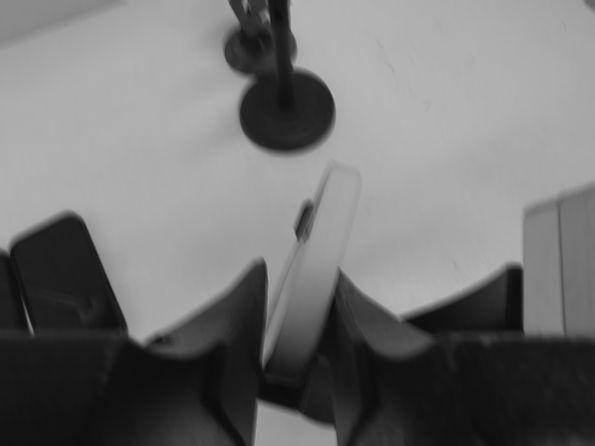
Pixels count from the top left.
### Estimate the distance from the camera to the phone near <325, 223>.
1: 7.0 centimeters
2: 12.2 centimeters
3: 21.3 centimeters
2: 12.2 centimeters

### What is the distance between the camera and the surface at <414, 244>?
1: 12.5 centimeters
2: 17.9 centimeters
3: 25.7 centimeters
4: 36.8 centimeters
4: 36.8 centimeters

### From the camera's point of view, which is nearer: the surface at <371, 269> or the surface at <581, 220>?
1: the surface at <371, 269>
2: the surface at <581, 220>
2: the surface at <581, 220>

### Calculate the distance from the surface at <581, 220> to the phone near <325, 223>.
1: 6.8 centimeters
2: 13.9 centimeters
1: 6.8 centimeters

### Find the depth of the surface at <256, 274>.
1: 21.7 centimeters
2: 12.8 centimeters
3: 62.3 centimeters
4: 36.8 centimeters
2: 12.8 centimeters

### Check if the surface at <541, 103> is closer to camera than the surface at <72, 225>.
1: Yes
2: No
2: No

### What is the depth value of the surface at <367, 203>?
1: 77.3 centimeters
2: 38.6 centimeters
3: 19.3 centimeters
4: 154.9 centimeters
2: 38.6 centimeters

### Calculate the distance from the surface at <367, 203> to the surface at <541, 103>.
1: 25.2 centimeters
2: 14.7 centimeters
1: 25.2 centimeters

